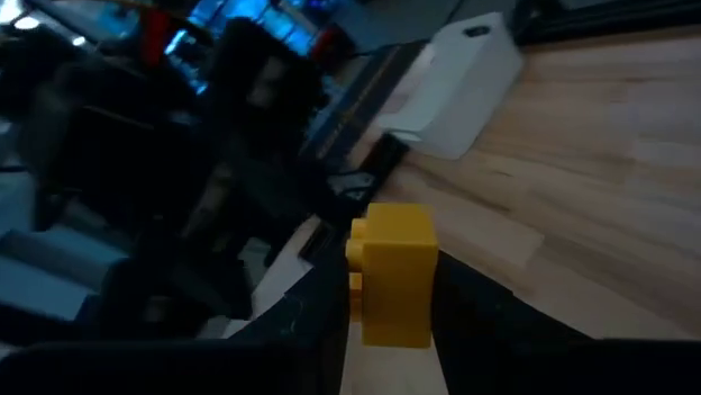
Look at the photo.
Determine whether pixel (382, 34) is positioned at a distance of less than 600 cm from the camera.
Yes.
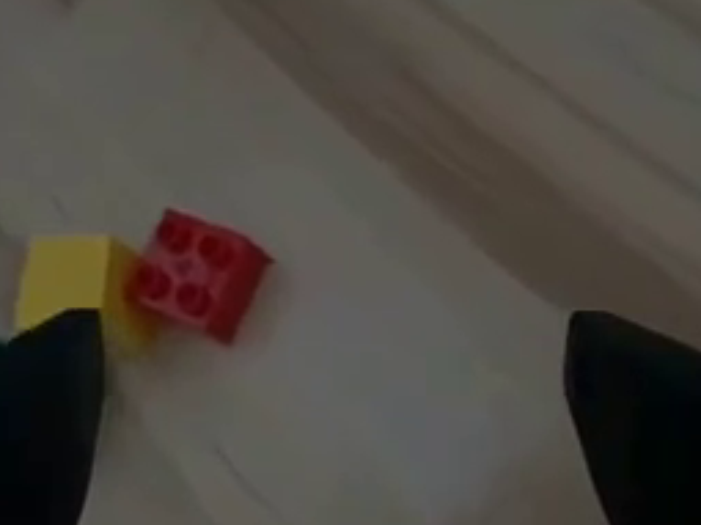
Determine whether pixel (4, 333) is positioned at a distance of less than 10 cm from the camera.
No.
